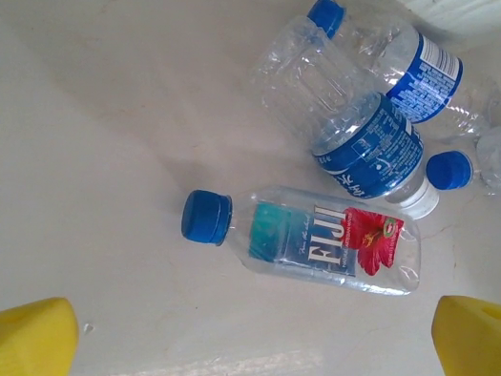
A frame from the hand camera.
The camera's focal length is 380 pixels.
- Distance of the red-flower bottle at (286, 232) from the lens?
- Approx. 21.7 centimetres.
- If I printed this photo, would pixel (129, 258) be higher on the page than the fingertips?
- Yes.
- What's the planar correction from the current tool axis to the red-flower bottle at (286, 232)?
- 2.0 centimetres to the right / 5.1 centimetres down.
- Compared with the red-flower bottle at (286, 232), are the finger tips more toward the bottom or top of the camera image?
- Bottom.
